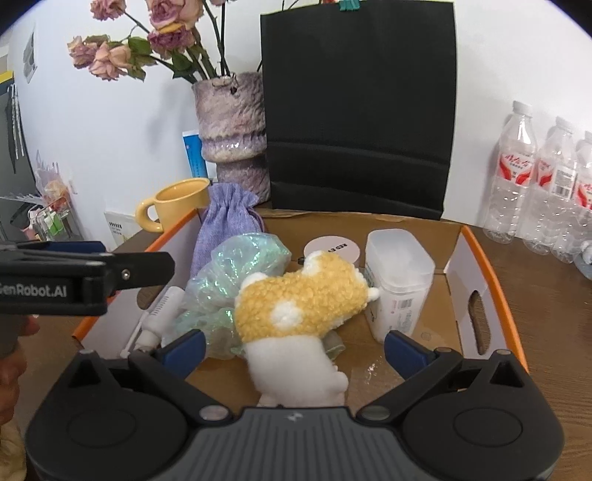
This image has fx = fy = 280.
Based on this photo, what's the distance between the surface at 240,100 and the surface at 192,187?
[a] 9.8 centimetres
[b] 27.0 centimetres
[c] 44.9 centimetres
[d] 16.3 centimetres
d
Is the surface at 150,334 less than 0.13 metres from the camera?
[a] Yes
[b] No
b
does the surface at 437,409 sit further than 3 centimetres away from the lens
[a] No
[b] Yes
b
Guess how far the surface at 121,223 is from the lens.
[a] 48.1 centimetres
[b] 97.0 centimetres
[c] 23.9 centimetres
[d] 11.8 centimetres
b
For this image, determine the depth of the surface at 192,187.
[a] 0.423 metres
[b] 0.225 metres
a
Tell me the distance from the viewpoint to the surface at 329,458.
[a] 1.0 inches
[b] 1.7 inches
b
